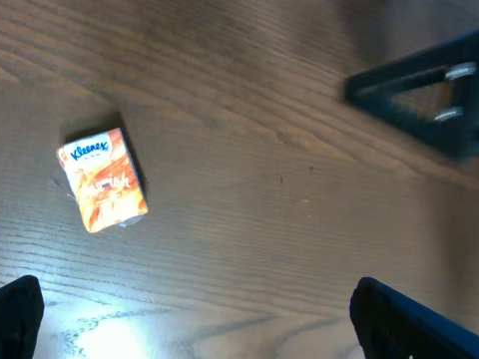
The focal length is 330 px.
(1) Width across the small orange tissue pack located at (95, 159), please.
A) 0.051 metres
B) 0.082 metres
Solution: A)
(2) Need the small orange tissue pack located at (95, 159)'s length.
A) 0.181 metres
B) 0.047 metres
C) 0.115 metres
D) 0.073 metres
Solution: D)
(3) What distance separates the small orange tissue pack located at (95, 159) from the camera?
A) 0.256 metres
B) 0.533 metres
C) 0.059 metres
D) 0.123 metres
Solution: A)
